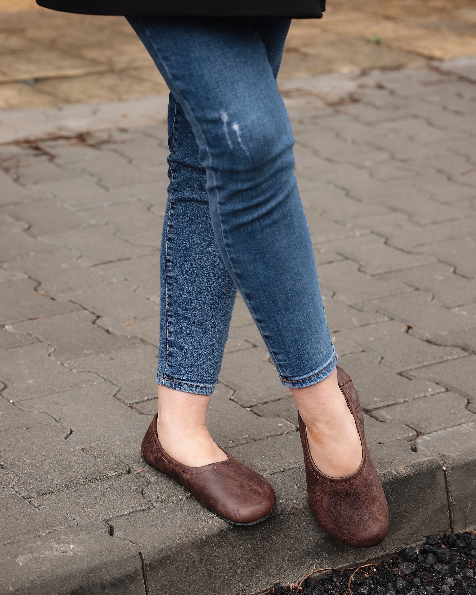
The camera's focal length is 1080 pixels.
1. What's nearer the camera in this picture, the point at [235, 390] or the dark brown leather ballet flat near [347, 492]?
dark brown leather ballet flat near [347, 492]
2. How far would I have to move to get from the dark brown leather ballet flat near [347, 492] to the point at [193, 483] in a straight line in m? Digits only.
0.18
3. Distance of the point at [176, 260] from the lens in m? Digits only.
1.29
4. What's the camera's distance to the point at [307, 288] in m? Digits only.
1.19
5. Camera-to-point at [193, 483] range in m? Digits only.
1.29
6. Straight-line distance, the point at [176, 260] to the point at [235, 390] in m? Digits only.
0.36
